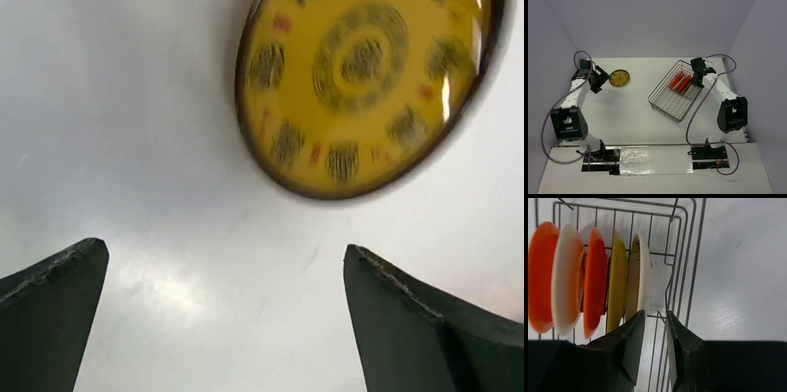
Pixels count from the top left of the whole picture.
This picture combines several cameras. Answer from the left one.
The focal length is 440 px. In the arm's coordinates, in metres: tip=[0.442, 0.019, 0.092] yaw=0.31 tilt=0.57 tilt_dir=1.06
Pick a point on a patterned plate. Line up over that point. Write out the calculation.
Patterned plate: pixel (367, 53)
Going straight down, the gripper lands at: (164, 173)
Error right in the picture ≈ 0.102 m
Error up in the picture ≈ 0.049 m
Picture right, in the arm's axes = (cos(yaw), sin(yaw)) = (cos(0.31), sin(0.31)) = (0.952, 0.305)
Picture up, in the arm's axes = (-sin(yaw), cos(yaw)) = (-0.305, 0.952)
Move = error right · picture right + error up · picture up = 0.102 · (0.952, 0.305) + 0.049 · (-0.305, 0.952) = (0.082, 0.078) m
New position = tip + move = (0.442, 0.019) + (0.082, 0.078) = (0.524, 0.097) m
Length of the move = √(0.082² + 0.078²) = 0.113 m
Lined up to begin with (within 0.02 m)? 0.113 ≥ 0.02, so no
